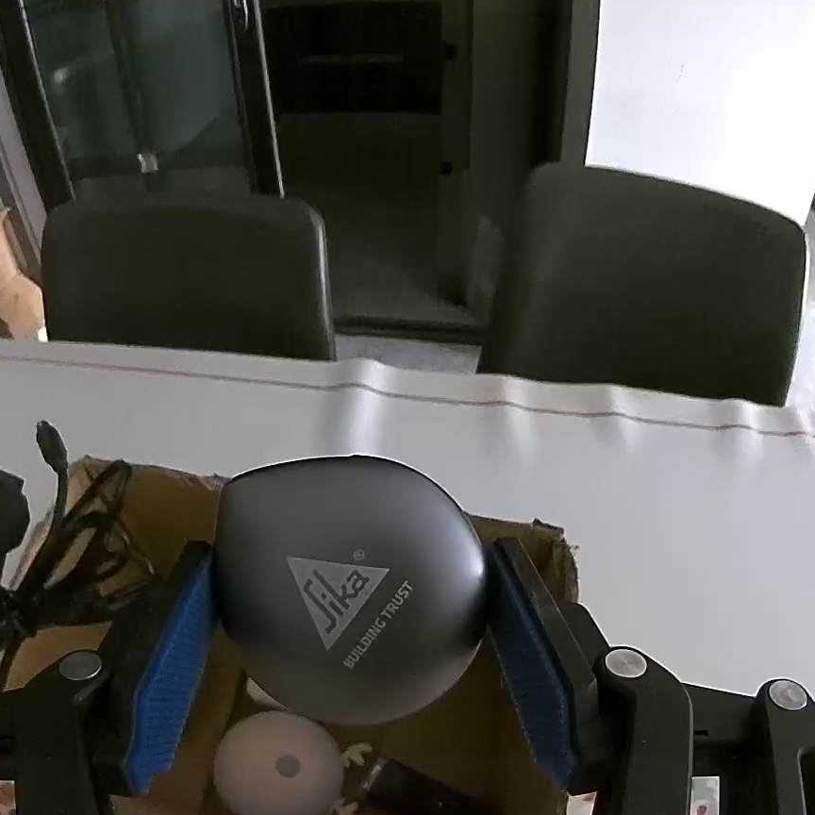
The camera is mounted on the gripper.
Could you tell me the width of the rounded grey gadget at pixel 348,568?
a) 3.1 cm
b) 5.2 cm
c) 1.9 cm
b
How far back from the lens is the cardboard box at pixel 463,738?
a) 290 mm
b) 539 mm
a
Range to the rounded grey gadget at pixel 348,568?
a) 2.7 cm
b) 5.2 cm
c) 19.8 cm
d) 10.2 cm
d
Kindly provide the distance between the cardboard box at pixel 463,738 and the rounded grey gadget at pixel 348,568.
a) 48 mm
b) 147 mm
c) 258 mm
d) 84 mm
c
